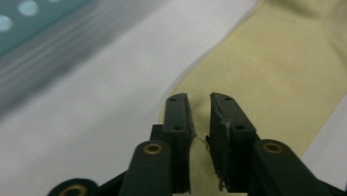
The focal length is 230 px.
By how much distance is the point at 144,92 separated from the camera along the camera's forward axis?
0.450 ft

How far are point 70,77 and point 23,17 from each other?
38mm

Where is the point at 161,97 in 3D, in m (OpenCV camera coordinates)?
(-0.007, 0.000, 0.137)

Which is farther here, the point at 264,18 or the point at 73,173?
the point at 264,18

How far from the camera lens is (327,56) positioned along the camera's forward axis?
0.487ft

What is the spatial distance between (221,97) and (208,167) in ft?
0.107

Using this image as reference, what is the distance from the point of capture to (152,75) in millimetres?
141

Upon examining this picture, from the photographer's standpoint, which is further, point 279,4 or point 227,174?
point 279,4

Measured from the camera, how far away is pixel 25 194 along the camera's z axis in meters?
0.116

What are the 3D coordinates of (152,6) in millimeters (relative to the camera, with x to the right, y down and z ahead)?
(-14, -62, 155)

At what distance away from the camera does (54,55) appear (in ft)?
0.452

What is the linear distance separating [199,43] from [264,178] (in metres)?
0.107

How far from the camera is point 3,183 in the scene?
116 millimetres

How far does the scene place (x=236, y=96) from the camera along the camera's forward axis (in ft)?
0.425

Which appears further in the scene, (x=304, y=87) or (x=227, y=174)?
(x=304, y=87)

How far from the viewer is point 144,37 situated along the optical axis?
0.148 m

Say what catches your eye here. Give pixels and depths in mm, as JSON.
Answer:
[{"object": "sock", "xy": [294, 63], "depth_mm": 146}]

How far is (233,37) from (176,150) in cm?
10.3
